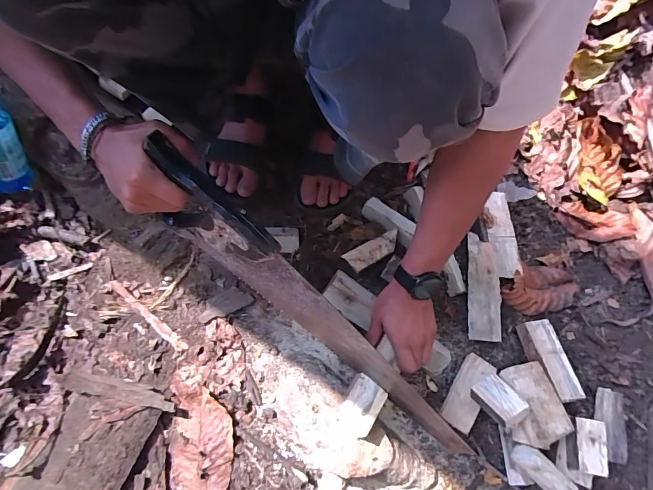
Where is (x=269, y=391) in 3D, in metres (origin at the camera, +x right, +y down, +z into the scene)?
(-0.082, 0.211, 0.529)

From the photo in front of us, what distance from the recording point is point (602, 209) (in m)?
0.688

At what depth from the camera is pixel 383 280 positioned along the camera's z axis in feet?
1.982

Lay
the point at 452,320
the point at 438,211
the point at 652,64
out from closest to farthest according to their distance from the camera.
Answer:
1. the point at 438,211
2. the point at 452,320
3. the point at 652,64

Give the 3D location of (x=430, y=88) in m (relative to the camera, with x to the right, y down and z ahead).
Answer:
(0.063, -0.094, 0.227)

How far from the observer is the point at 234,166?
59.8cm

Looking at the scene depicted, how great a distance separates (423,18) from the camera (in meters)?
0.207

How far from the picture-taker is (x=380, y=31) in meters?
0.216

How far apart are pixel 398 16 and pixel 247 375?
0.486 metres

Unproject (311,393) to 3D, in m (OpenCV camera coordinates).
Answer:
(-0.021, 0.202, 0.502)

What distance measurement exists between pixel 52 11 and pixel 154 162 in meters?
0.136

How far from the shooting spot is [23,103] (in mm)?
522

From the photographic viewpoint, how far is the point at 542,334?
577 millimetres

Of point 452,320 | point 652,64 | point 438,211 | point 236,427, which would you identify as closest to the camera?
point 438,211

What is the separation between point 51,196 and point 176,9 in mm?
409

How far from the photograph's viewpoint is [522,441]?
1.705ft

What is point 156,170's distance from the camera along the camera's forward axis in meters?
0.362

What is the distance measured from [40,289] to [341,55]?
1.877ft

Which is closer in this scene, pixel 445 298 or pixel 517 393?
pixel 517 393

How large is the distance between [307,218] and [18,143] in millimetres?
450

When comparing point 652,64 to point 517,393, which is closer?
point 517,393

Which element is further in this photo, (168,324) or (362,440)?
(168,324)

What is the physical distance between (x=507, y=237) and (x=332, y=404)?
391 millimetres
